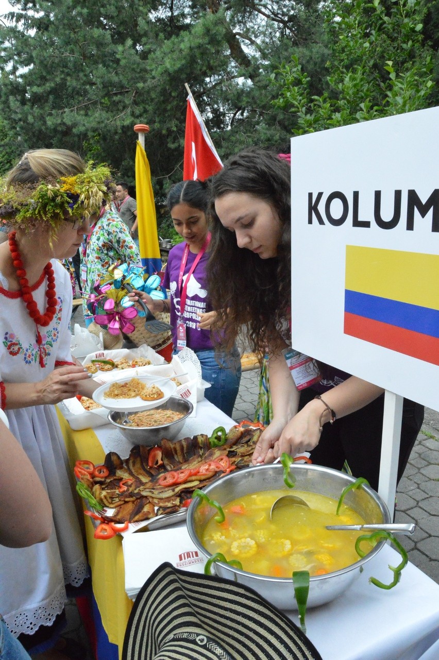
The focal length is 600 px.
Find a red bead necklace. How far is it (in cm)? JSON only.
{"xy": [28, 295], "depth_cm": 166.6}
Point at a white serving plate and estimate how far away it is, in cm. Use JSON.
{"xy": [135, 401], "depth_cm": 178.5}
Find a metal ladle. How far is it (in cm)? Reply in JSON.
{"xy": [378, 527], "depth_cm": 106.2}
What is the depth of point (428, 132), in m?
0.945
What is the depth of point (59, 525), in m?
1.774
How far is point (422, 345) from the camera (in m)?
1.014
